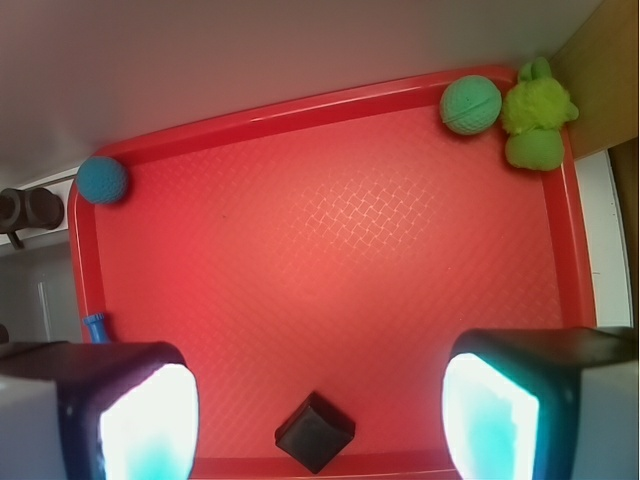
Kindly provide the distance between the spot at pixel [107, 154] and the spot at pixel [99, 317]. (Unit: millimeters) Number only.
157
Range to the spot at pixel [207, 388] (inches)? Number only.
12.0
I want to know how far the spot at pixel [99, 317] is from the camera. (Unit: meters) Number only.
0.308
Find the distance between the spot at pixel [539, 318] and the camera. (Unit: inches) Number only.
10.6
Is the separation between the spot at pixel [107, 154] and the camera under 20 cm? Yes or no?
no
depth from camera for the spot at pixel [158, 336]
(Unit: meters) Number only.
0.312
